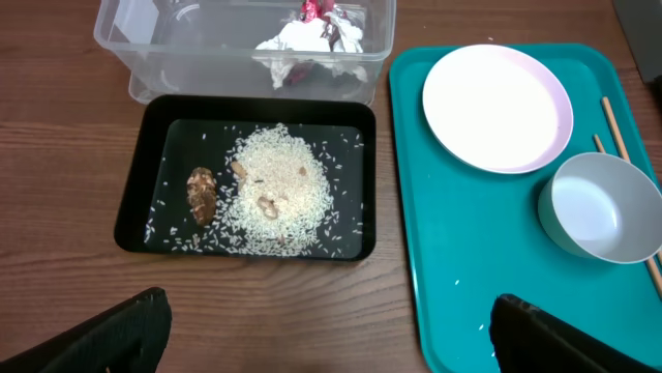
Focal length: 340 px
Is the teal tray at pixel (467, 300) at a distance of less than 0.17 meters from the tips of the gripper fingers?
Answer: no
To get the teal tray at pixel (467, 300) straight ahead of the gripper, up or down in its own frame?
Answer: down
